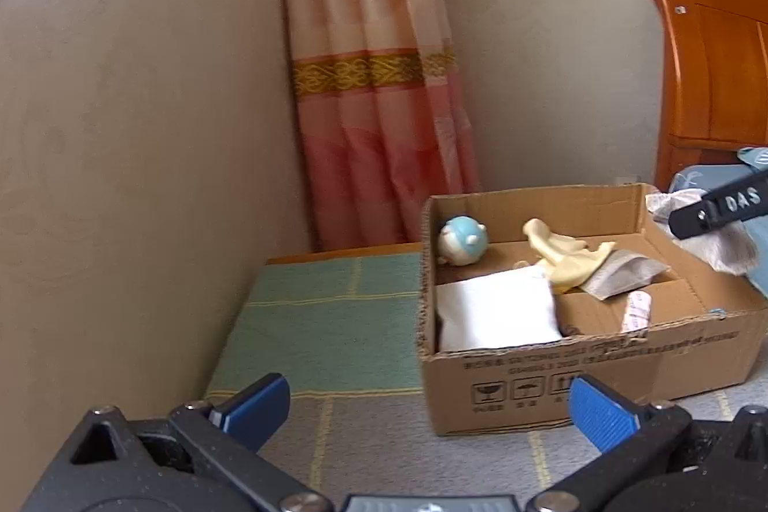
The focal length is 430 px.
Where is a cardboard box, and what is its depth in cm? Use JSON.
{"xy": [709, 319], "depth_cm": 23.2}
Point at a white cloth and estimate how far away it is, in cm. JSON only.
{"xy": [497, 311], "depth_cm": 34.1}
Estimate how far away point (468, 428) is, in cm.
27.6
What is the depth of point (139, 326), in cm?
27.1
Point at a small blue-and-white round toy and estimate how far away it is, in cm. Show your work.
Pixel: (462, 240)
Opposite edges: (462, 216), (462, 264)
Span in the image = 264 - 216 = 48 px
Real span ≈ 4.8 cm
Distance from the camera = focal length × real span / span in the image = 430 × 4.8 / 48 = 43.0 cm
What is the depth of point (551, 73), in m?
1.075
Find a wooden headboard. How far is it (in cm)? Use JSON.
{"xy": [754, 70], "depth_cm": 89.0}
